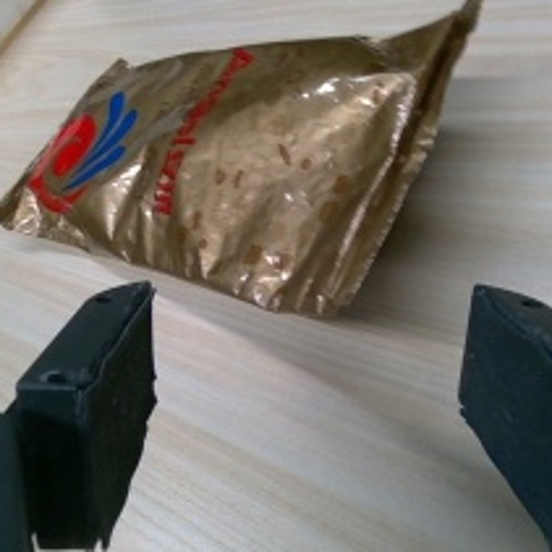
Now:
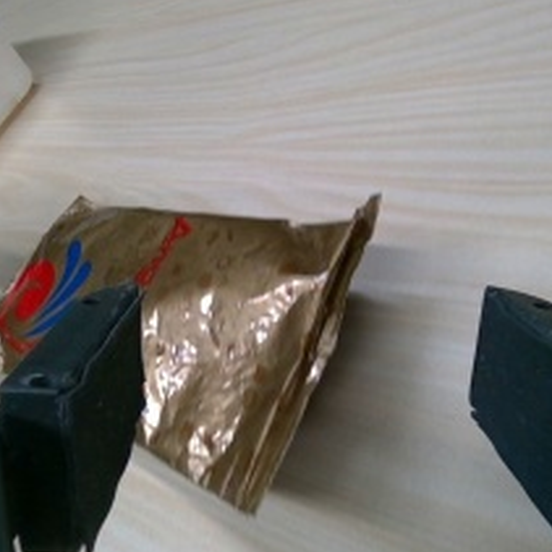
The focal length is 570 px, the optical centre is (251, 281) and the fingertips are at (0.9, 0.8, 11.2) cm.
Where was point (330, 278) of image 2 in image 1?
[425, 75]
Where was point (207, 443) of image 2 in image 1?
[278, 263]
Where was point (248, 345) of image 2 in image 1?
[325, 157]
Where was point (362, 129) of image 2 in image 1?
out of view
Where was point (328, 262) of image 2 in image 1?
[422, 59]
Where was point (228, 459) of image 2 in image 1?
[304, 273]
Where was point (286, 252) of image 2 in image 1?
[369, 58]
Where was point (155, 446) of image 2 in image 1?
[215, 276]
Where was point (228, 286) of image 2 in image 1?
[302, 98]
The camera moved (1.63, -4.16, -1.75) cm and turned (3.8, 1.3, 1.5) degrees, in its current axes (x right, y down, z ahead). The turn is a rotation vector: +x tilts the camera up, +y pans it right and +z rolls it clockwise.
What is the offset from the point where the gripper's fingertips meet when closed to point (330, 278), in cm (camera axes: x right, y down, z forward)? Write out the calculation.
Same point in image 1: (425, 75)
Lens distortion: small
With the camera's turn undone = (425, 75) rotated by (-3.8, -1.3, -1.5) degrees = (403, 114)
Shift in y = 114 - 278 = -164 px
Pixels from centre = 114 - 281 = -167 px
Depth = (focal length × move down - pixels from centre × move ahead) / shift = (570 × (-4.16) - (-167) × (-1.75)) / (-164) = (-2371.2 - 292.25) / (-164) = -2663.45 / (-164) = 16.2 cm
Right of the camera = (x - centre x) × depth / focal length = (330 - 251) × 16.2 / 570 = 2.2 cm
Down from the camera = (y - centre y) × depth / focal length = (278 - 281) × 16.2 / 570 = -0.1 cm
Offset = (right, down, depth) - fingertips = (2.2, -0.1, 16.2) - (0.9, 0.8, 11.2) = (1.3, -0.9, 5.0) cm
Would the fingertips close on that exact spot? no
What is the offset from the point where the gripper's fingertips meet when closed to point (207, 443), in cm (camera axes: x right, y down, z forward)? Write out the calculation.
Same point in image 1: (278, 263)
Lens distortion: small
With the camera's turn undone = (278, 263) rotated by (-3.8, -1.3, -1.5) degrees = (265, 300)
Shift in y = 300 - 443 = -143 px
Pixels from centre = 300 - 281 = 19 px
Depth = (focal length × move down - pixels from centre × move ahead) / shift = (570 × (-4.16) - 19 × (-1.75)) / (-143) = (-2371.2 - (-33.25)) / (-143) = -2337.95 / (-143) = 16.3 cm
Right of the camera = (x - centre x) × depth / focal length = (207 - 251) × 16.3 / 570 = -1.3 cm
Down from the camera = (y - centre y) × depth / focal length = (443 - 281) × 16.3 / 570 = 4.6 cm
Offset = (right, down, depth) - fingertips = (-1.3, 4.6, 16.3) - (0.9, 0.8, 11.2) = (-2.2, 3.8, 5.1) cm
Would the fingertips close on that exact spot? no
